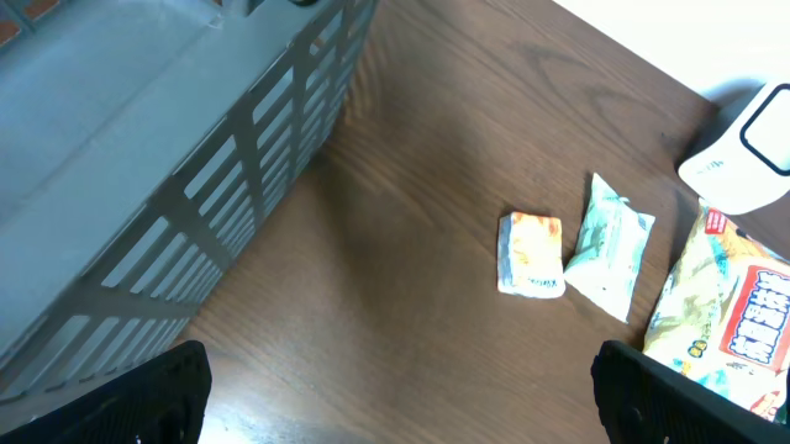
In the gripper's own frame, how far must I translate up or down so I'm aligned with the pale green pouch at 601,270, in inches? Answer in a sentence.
It's 5.0 inches down.

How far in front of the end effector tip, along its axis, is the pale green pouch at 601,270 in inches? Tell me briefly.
9.3 inches more.

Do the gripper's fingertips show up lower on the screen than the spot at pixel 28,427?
No.

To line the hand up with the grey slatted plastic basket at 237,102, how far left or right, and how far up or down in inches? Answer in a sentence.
Go 1.4 inches left and 2.3 inches up.

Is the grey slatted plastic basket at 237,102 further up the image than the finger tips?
Yes.

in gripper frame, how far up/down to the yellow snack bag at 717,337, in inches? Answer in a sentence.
Move 6.7 inches down.

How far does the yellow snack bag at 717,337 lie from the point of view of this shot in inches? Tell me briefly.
Somewhere near 13.7 inches.

